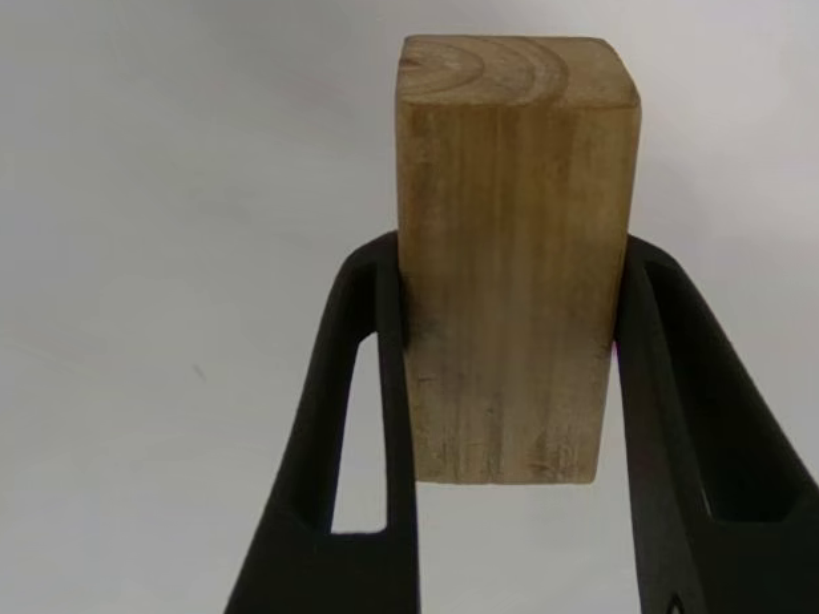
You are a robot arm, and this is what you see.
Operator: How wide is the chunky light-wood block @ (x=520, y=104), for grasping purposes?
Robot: Approximately 2.9 centimeters
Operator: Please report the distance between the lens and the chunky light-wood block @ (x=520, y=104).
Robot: Approximately 10.0 centimeters
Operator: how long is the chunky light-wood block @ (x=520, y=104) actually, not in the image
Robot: Approximately 6.5 centimeters
